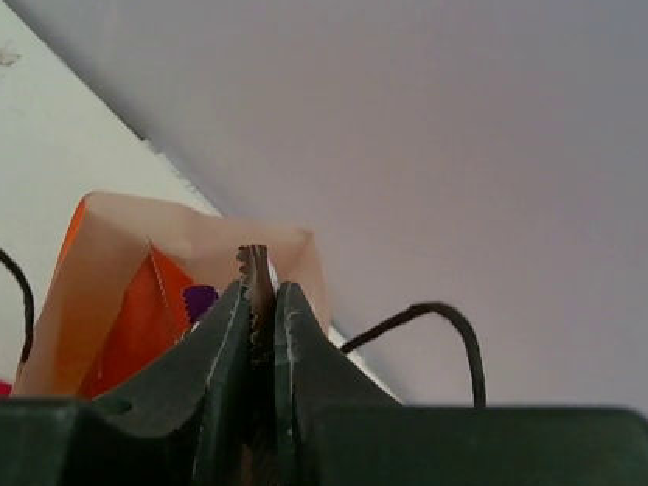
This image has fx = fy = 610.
**If you stretched a string from the spot at x=142, y=275 straight to the spot at x=365, y=263, how long would it be?**
Approx. 11.7 inches

**If you stretched a string from the spot at x=300, y=20 straight to the spot at x=154, y=267, how long would it be?**
Approx. 10.2 inches

**If you stretched a string from the spot at x=132, y=461 straight to the spot at x=33, y=137, how long would it be?**
Approx. 23.4 inches

**The spot at x=365, y=263 vs the spot at x=154, y=267: is the first one nearer the camera? Write 1 for yes and 0 for no.**
0

**I need to know if the spot at x=33, y=137 is closer than 15 inches to the camera. Write 1 for yes and 0 for no.**
0

**Is the spot at x=132, y=461 more in the foreground than the spot at x=300, y=20? Write 1 for yes and 0 for no.**
1

**Is the spot at x=540, y=168 more in the foreground than the spot at x=142, y=275? Write 1 for yes and 0 for no.**
0

